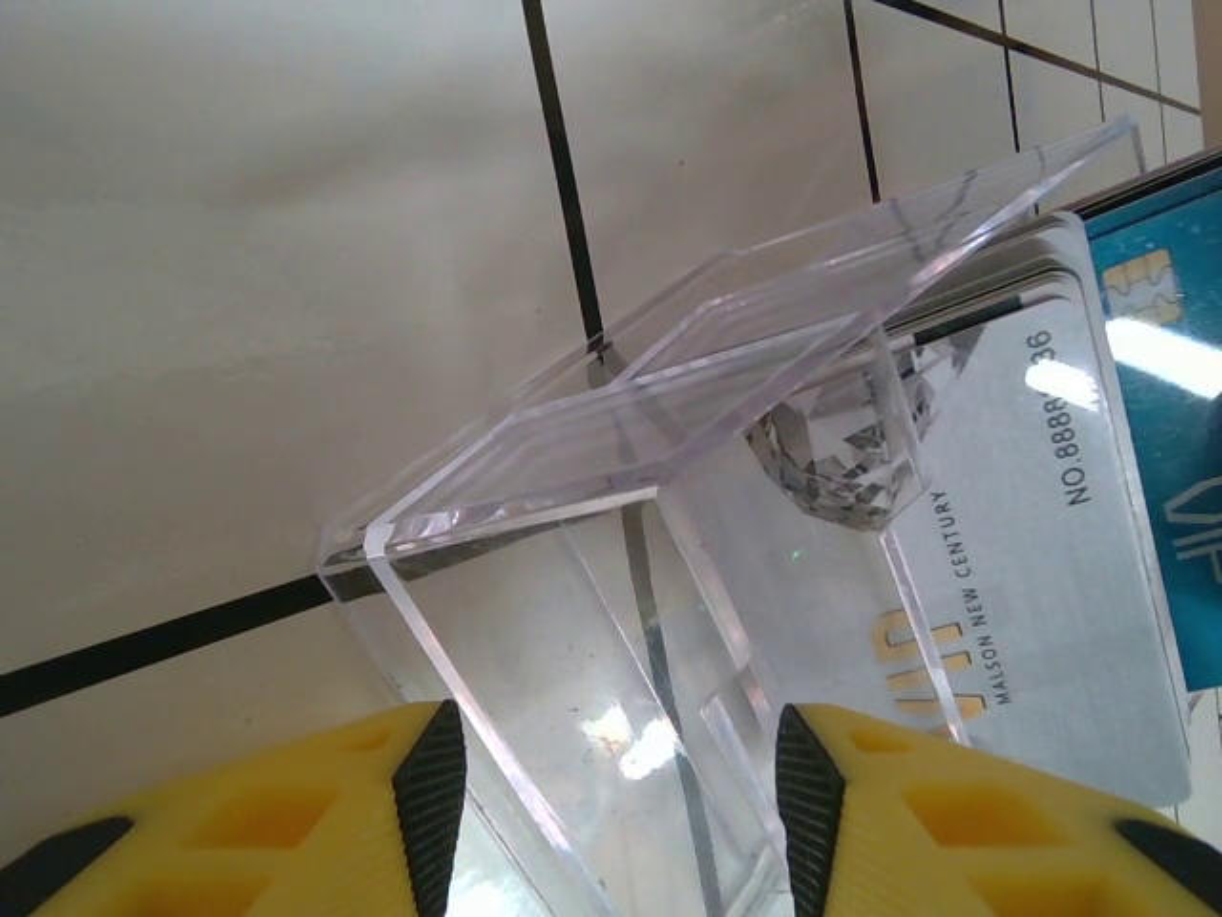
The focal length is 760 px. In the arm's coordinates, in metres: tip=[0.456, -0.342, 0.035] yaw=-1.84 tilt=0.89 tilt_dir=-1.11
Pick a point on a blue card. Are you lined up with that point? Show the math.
Blue card: at (1169, 478)
Spot straight below the gripper: (509, 705)
Error right in the image ≈ 0.070 m
Error up in the image ≈ 0.033 m
Image right, in the arm's axes = (cos(yaw), sin(yaw)) = (cos(-1.84), sin(-1.84)) = (-0.266, -0.964)
Image up, in the arm's axes = (-sin(yaw), cos(yaw)) = (0.964, -0.266)
Move = error right × image right + error up × image up = 0.070 × (-0.266, -0.964) + 0.033 × (0.964, -0.266) = (0.013, -0.076) m
Goal = tip + move = (0.456, -0.342) + (0.013, -0.076) = (0.469, -0.418) m
Distance to move = √(0.013² + (-0.076)²) = 0.077 m
Lined up (within 0.02 m)? 0.077 ≥ 0.02, so no
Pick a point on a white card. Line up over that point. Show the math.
White card: at (1012, 554)
Spot straight below the gripper: (509, 705)
Error right in the image ≈ 0.041 m
Error up in the image ≈ 0.023 m
Image right, in the arm's axes = (cos(yaw), sin(yaw)) = (cos(-1.84), sin(-1.84)) = (-0.266, -0.964)
Image up, in the arm's axes = (-sin(yaw), cos(yaw)) = (0.964, -0.266)
Move = error right × image right + error up × image up = 0.041 × (-0.266, -0.964) + 0.023 × (0.964, -0.266) = (0.011, -0.046) m
Goal = tip + move = (0.456, -0.342) + (0.011, -0.046) = (0.467, -0.388) m
Distance to move = √(0.011² + (-0.046)²) = 0.047 m
Lined up before the move (within 0.02 m)? 0.047 ≥ 0.02, so no
